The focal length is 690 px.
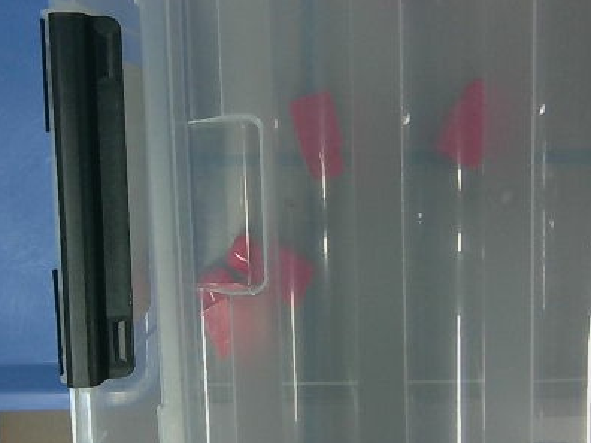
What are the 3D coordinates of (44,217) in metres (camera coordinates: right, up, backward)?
(-0.182, 0.003, -0.494)

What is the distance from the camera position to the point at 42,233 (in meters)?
0.50

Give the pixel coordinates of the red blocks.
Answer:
(318, 136)

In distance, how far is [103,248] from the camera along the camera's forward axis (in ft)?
1.08

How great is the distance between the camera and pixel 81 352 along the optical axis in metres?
0.32

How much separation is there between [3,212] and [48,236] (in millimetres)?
37

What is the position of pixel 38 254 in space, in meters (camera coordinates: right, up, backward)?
(-0.188, -0.024, -0.498)

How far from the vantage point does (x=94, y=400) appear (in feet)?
1.09

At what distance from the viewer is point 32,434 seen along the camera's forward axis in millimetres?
516

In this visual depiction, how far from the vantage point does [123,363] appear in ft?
1.11

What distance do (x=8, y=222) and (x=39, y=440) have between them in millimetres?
167

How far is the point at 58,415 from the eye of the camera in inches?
20.21

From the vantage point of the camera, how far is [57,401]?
1.617 ft
